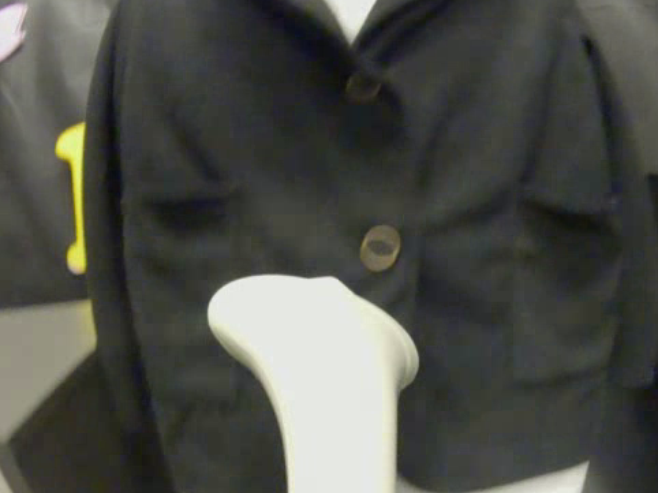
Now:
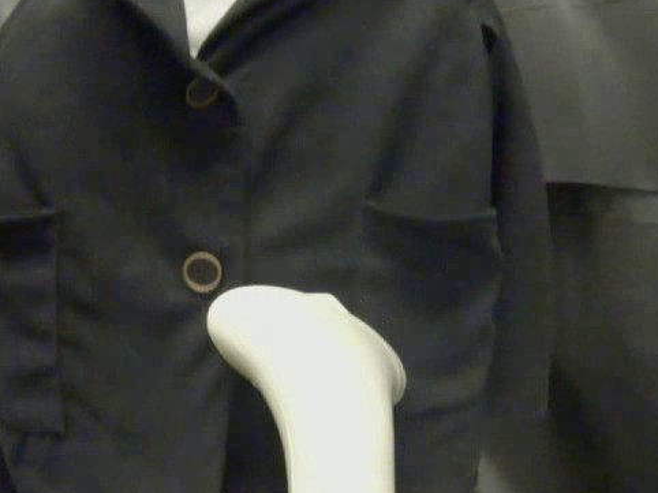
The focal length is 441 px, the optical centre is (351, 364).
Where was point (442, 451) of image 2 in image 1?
[575, 413]
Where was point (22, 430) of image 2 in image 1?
[186, 405]
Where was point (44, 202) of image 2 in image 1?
[219, 182]
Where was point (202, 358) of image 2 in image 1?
hidden
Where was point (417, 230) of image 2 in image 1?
[559, 216]
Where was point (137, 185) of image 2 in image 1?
[312, 167]
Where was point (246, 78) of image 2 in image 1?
[402, 73]
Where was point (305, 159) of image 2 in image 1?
[463, 151]
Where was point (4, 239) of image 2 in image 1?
[174, 217]
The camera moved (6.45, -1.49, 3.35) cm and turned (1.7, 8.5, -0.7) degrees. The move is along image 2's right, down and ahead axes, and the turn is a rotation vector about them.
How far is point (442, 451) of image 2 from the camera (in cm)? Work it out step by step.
Same point in image 1: (575, 413)
Lens distortion: too large to triangulate
Estimated depth ≈ 29.5 cm
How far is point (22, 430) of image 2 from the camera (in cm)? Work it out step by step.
Same point in image 1: (186, 405)
Lens distortion: too large to triangulate
Estimated depth ≈ 22.3 cm
